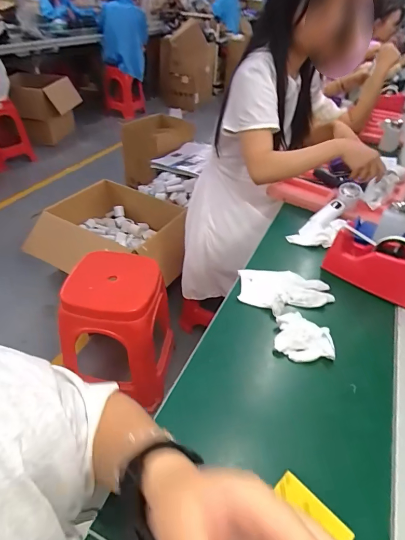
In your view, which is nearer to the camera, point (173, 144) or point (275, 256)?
point (275, 256)

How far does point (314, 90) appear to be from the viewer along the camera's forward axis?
1002mm

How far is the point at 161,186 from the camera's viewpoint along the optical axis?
1.792m

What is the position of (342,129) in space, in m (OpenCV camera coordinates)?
(0.443, -0.443, 1.088)

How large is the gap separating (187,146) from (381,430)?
182.6 cm

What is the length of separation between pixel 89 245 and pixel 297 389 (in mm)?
1144

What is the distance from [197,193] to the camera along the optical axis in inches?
46.94

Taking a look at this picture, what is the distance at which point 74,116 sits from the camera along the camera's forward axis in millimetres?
2584

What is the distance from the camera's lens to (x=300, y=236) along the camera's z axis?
801mm

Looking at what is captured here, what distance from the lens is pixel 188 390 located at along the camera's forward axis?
589mm

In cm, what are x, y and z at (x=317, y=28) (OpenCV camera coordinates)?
(27.8, -58.5, 83.5)

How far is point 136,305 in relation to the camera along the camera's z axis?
3.186 feet

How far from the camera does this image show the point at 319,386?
544 mm

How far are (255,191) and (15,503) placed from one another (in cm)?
100.4

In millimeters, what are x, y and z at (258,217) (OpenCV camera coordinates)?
(170, -161, 1053)

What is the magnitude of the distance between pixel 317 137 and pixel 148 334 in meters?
0.820

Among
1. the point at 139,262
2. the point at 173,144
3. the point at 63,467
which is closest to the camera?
the point at 63,467

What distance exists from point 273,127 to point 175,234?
24.89 inches

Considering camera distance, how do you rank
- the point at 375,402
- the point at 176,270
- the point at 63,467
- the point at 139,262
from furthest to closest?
the point at 176,270, the point at 139,262, the point at 375,402, the point at 63,467

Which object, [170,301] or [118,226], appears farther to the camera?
[118,226]

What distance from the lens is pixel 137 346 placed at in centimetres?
100.3

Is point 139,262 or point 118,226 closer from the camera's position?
point 139,262

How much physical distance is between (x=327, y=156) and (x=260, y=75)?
26.2 centimetres
